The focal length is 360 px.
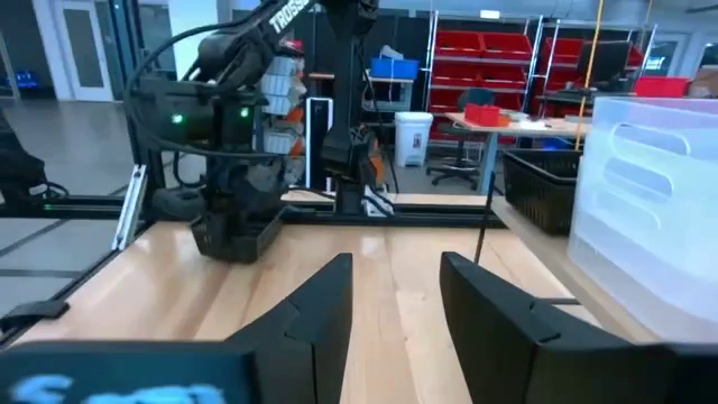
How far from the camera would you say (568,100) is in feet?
10.605

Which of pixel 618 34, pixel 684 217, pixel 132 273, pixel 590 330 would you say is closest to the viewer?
pixel 590 330

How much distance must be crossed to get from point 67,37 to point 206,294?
5.429 meters

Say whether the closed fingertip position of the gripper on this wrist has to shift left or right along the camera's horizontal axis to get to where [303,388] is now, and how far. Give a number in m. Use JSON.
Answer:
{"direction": "left", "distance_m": 0.019}

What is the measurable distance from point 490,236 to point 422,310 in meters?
0.273

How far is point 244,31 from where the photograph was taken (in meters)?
0.432

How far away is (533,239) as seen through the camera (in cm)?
33.1

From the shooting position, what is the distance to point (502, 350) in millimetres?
70

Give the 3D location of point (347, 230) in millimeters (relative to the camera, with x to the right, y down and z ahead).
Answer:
(-26, 47, 675)

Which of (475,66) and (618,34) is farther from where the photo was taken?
(618,34)

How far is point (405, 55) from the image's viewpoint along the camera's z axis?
3670mm

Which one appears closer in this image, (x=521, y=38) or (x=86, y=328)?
(x=86, y=328)

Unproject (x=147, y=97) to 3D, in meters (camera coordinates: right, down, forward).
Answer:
(-0.222, -0.112, 0.377)

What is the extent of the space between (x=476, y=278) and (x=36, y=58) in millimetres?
5879

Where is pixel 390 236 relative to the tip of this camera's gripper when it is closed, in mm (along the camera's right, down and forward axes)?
(43, 38, 551)

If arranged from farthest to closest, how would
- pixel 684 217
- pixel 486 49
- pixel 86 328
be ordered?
pixel 486 49, pixel 86 328, pixel 684 217

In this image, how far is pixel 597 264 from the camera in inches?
10.15

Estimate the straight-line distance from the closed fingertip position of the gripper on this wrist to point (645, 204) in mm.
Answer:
190

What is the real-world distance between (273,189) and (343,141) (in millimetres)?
193

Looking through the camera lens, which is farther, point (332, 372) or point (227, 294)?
point (227, 294)

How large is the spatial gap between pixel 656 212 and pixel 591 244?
2.45 inches

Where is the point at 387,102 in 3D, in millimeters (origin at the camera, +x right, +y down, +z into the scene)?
(275, -1072, 3825)

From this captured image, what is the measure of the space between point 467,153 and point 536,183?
3.857 metres

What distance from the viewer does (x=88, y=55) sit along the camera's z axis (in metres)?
4.338

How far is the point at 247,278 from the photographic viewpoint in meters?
0.513

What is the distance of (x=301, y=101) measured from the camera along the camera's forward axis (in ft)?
9.891

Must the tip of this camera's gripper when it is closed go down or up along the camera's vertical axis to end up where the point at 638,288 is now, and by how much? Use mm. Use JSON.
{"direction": "down", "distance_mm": 33}
